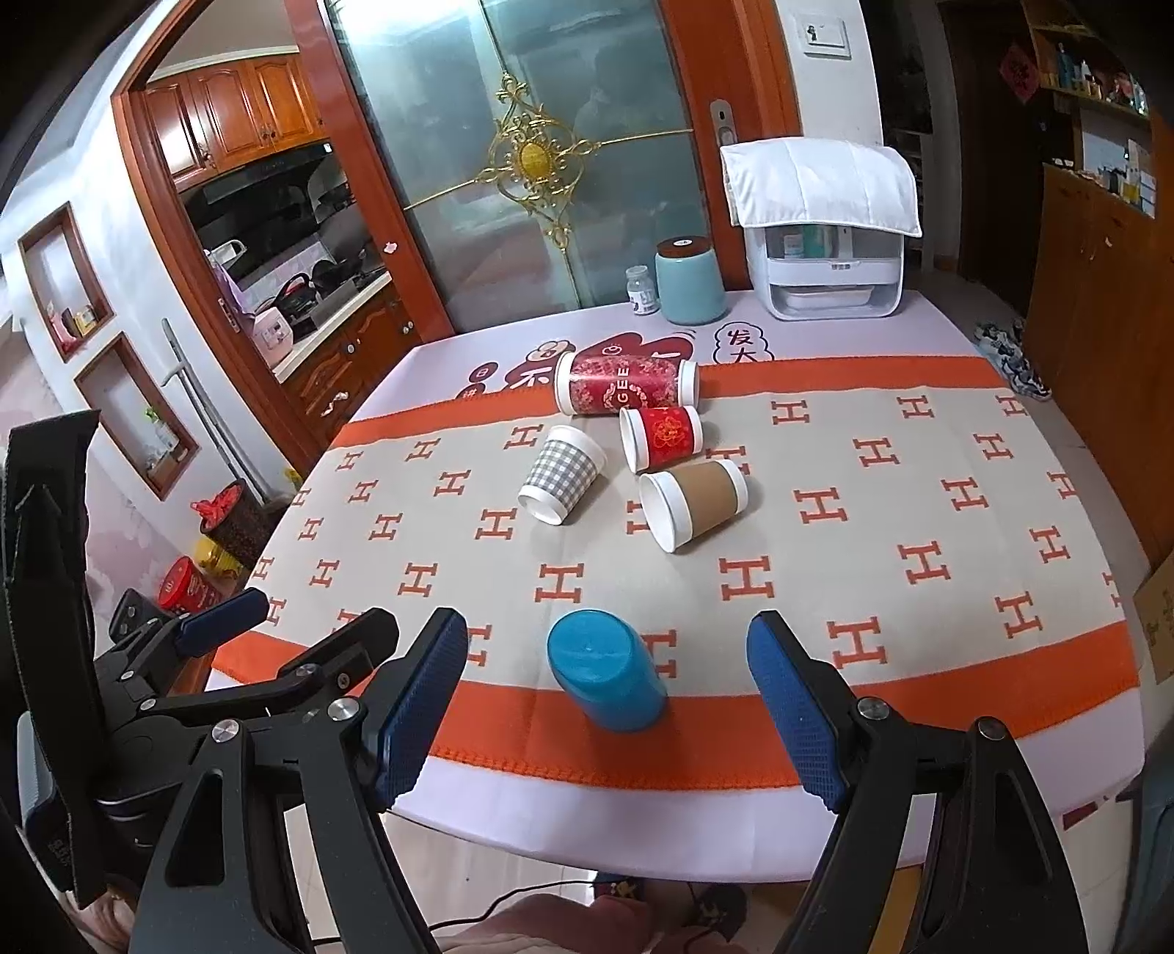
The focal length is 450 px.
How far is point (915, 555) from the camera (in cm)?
34.4
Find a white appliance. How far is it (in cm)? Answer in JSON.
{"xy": [825, 213], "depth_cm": 48.0}
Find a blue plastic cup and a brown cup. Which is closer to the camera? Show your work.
Blue plastic cup: at (596, 654), depth ≈ 26.3 cm
Brown cup: at (687, 501), depth ≈ 37.9 cm
Depths: 26.3 < 37.9
Closer to the camera: blue plastic cup
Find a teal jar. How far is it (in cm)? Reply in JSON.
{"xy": [690, 286], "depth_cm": 65.3}
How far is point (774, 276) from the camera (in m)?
0.588
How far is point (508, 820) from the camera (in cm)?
28.2
